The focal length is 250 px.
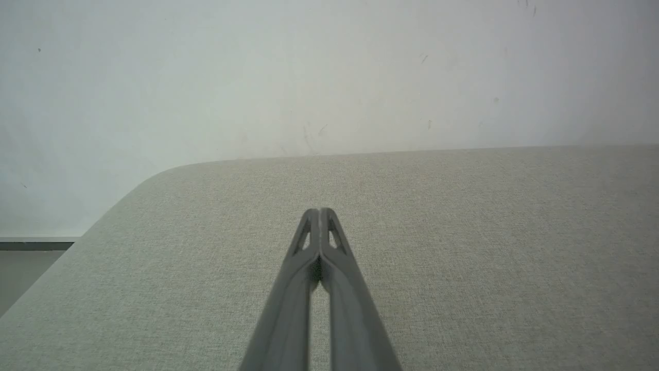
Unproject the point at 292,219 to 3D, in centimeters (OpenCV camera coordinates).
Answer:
(-3.8, 4.4, 27.7)

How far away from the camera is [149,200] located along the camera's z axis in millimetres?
355

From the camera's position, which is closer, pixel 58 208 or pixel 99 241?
pixel 99 241

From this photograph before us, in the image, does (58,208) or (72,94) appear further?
(58,208)

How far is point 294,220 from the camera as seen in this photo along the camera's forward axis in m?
0.274

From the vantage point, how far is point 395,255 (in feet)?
0.721

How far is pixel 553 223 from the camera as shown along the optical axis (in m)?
0.234

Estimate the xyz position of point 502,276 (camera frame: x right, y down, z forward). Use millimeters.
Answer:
(137, 77, 194)

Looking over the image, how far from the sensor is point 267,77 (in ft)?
1.670

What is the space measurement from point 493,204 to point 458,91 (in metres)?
0.321

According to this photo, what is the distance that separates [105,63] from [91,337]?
0.546 metres

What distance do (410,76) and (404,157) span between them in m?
0.197

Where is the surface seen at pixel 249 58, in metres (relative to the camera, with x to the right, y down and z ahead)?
(-0.150, -0.232, 0.487)

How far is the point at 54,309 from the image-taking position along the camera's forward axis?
21.3 cm

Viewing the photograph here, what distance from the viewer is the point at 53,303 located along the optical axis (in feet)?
0.716

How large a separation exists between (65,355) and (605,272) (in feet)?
1.379

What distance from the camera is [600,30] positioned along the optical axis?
0.419m

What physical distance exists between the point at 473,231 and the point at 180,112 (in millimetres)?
601

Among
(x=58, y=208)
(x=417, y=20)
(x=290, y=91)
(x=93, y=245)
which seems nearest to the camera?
(x=93, y=245)

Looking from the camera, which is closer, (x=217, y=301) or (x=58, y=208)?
(x=217, y=301)

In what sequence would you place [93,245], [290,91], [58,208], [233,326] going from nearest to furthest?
[233,326], [93,245], [290,91], [58,208]

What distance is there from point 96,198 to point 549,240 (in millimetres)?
1011

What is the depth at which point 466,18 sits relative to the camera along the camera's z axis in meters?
0.425
